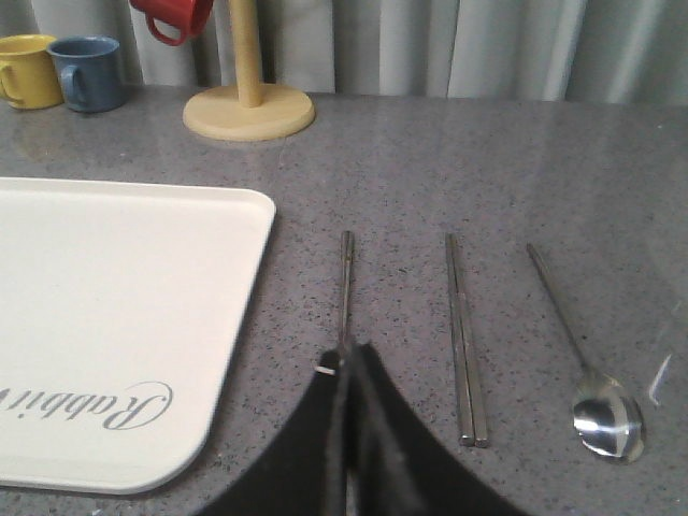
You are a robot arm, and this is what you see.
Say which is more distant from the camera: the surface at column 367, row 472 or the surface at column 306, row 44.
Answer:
the surface at column 306, row 44
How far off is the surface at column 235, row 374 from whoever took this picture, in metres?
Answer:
0.311 m
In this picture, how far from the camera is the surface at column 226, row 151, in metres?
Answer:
0.541 m
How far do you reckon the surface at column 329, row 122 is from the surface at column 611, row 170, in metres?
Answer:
0.297 m
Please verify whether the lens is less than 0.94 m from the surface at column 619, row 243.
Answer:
yes
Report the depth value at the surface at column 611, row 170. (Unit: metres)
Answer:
0.519 m
